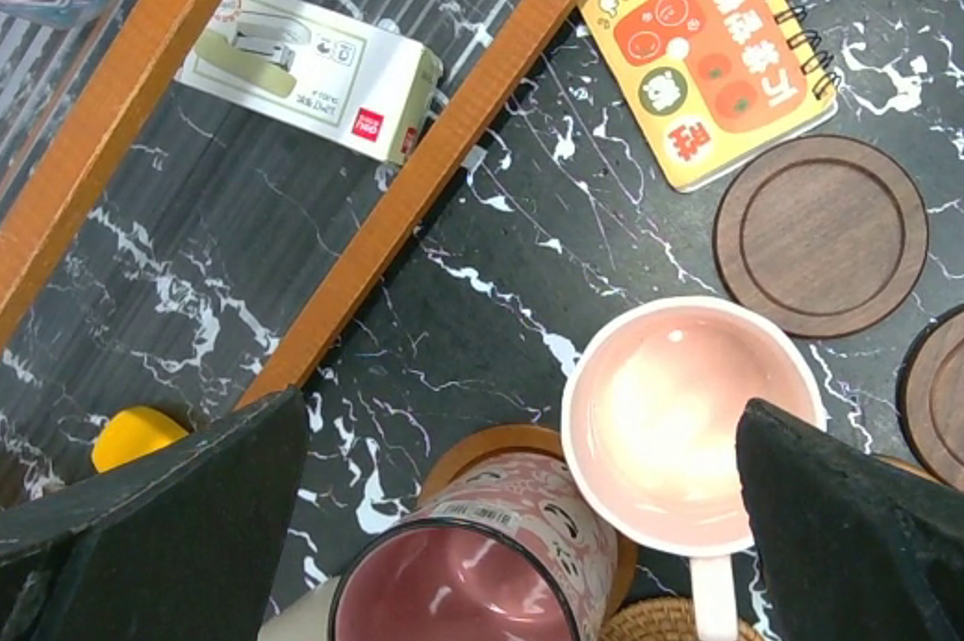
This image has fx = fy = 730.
**Question:** Would the fingertips go beyond being level with the pink cup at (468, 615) if the gripper moved 1 centimeter the way it points?
A: Yes B: No
**Answer:** B

**Question:** Going sideways, which direction moves the gripper away from the pink cup: right or left?
A: left B: right
**Answer:** B

**Question:** Measured from the orange-brown coaster at (521, 436), is the pink cup up or down in the camera frame?
A: up B: down
**Answer:** B

